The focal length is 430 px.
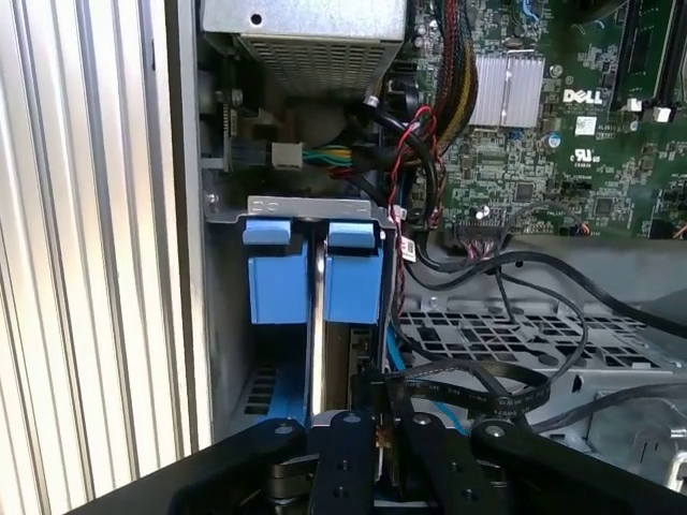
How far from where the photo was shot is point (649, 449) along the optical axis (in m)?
0.20

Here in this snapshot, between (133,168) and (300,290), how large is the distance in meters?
0.20

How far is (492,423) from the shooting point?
4.15 inches

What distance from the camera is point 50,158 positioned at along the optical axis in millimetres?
289

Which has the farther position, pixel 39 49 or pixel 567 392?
pixel 39 49

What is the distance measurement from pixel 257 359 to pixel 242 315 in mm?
63

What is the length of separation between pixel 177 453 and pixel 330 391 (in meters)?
0.23

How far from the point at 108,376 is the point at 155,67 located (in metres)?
0.23

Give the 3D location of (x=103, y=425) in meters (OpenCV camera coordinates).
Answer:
(-0.191, 0.130, 0.336)

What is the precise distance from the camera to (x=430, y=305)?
0.32 meters

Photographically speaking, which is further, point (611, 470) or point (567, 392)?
point (567, 392)

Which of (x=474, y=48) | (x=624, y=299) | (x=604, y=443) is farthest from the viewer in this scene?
(x=624, y=299)

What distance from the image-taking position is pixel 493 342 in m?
0.27

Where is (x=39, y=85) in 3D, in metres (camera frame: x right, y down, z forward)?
(-0.201, -0.118, 0.279)

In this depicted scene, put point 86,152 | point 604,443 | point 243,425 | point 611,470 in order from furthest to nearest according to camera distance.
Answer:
point 86,152
point 604,443
point 243,425
point 611,470

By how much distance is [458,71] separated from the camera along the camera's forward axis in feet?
0.68

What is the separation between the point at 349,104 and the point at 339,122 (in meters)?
0.01

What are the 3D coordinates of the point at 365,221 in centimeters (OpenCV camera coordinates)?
(0.8, -1.5, 15.7)

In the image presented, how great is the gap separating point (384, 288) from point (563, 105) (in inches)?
8.10

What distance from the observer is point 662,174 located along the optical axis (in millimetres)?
296

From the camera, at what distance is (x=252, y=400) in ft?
0.76

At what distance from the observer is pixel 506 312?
32.3cm
